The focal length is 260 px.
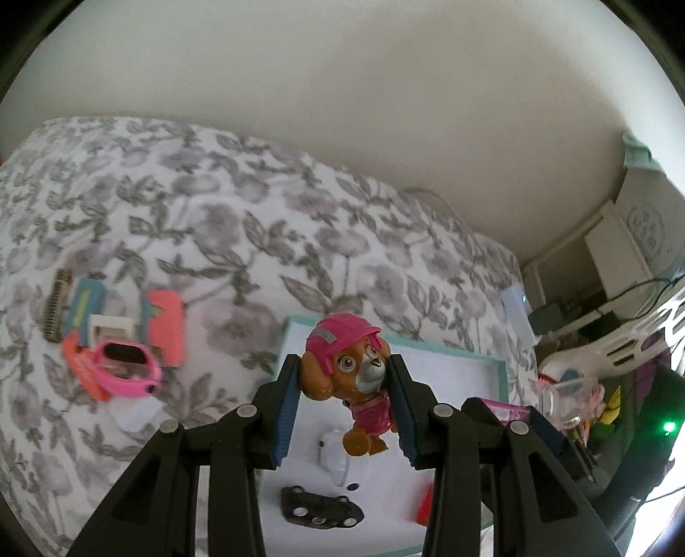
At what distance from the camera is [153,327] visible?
0.184 metres

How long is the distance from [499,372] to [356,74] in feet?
1.549

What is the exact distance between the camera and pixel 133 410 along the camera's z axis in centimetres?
15.7

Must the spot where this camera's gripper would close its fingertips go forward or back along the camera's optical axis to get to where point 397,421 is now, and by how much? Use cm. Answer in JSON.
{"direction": "back", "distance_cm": 4.2}

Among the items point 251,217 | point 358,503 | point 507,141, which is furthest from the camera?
point 507,141

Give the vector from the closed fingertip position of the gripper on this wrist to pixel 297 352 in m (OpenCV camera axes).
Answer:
(-0.041, 0.019, 0.108)

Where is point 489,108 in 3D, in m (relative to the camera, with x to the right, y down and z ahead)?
(0.237, -0.297, 0.292)

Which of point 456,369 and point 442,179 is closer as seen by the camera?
point 456,369

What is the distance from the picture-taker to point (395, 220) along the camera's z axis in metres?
0.379

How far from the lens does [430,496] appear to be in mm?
209

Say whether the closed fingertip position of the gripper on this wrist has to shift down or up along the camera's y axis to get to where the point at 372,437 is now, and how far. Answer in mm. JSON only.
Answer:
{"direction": "down", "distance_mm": 31}

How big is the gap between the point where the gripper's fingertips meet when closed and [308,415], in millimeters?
117

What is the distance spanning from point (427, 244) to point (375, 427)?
328 millimetres

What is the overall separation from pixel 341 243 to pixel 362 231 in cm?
4.2

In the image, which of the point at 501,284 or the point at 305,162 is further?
the point at 501,284

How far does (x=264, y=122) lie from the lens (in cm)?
35.7

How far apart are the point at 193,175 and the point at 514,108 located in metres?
0.501

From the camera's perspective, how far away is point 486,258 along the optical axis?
0.439 meters

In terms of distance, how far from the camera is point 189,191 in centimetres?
27.3

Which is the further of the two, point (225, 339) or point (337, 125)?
point (337, 125)

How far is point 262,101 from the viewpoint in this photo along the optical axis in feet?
1.072

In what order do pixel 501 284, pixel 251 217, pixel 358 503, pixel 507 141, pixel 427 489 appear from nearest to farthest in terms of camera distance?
1. pixel 358 503
2. pixel 427 489
3. pixel 251 217
4. pixel 507 141
5. pixel 501 284

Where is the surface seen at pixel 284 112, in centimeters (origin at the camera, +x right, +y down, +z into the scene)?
(-9.2, -29.4, 34.4)

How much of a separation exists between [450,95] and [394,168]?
169 millimetres

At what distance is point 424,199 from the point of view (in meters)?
0.454

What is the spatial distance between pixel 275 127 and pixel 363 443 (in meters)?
0.449

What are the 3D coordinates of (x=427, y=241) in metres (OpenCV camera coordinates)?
(0.134, -0.083, 0.386)
